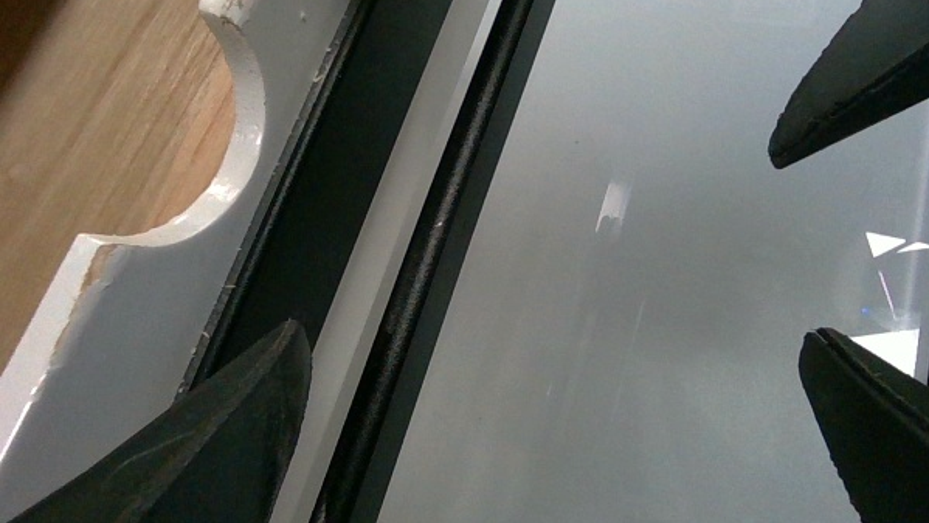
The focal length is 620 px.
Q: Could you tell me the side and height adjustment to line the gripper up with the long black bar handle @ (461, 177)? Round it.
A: 0.02 meters left, 0.02 meters up.
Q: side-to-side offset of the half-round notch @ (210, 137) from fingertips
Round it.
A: 0.09 meters left.
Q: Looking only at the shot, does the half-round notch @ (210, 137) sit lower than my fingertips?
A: No.
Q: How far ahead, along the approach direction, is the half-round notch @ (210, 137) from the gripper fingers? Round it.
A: About 0.09 meters.
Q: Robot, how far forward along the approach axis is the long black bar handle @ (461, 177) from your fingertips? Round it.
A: About 0.02 meters.
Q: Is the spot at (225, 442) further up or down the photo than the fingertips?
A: Down.
